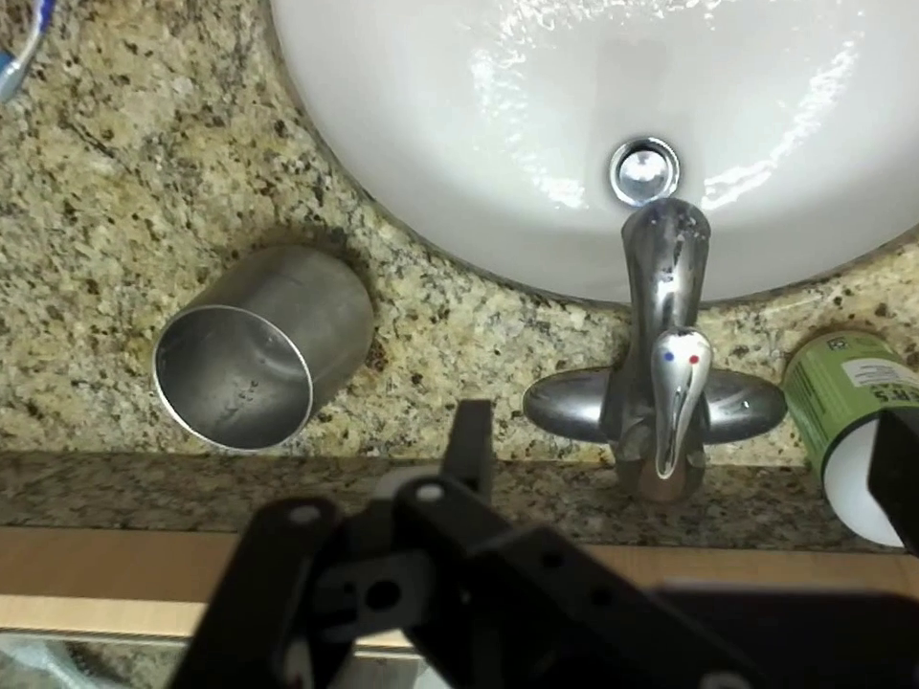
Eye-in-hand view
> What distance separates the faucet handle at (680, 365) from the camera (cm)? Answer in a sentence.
The estimated depth of the faucet handle at (680, 365) from the camera is 31.5cm.
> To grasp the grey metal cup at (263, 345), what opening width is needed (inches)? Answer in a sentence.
The true width of the grey metal cup at (263, 345) is 3.0in.
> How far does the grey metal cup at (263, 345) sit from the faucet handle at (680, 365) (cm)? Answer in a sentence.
The estimated distance from the grey metal cup at (263, 345) to the faucet handle at (680, 365) is 23.4cm.
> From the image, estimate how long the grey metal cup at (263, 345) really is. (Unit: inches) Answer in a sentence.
Tip to tip, the grey metal cup at (263, 345) measures about 4.6in.
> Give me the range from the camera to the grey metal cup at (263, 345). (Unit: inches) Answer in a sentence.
The camera sees the grey metal cup at (263, 345) at a depth of 15.5in.
